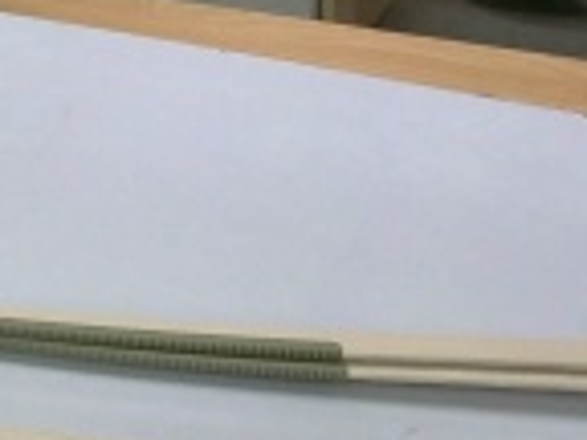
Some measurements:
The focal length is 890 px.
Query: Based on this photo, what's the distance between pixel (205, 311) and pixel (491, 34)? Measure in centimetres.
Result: 160cm.
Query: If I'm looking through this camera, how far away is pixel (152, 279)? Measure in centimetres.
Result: 37cm.
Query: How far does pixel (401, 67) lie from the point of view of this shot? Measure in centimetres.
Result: 54cm.
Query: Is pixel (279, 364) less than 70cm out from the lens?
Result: Yes.
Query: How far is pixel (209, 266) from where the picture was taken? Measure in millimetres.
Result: 373mm.
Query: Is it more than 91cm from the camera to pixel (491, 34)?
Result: Yes.
